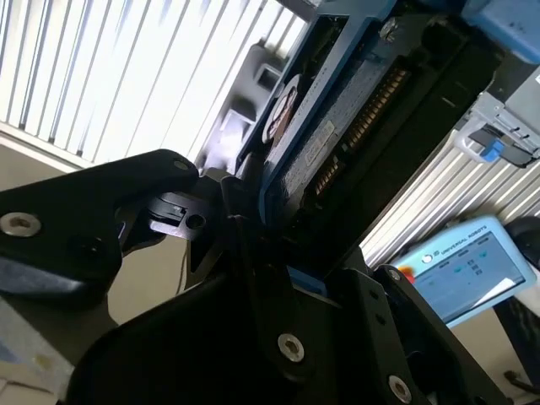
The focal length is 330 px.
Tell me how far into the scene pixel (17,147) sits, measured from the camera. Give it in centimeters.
Around 48.3 cm

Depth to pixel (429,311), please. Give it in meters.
Around 0.104 m

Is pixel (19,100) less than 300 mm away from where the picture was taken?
No

